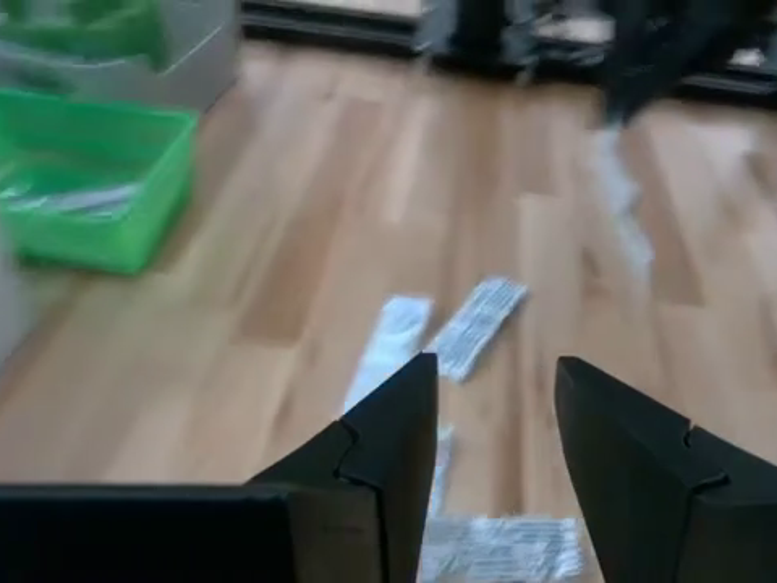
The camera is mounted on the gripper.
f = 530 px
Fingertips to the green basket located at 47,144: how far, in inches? 16.3 inches
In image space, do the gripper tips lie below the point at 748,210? yes
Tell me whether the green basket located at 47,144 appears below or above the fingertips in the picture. above
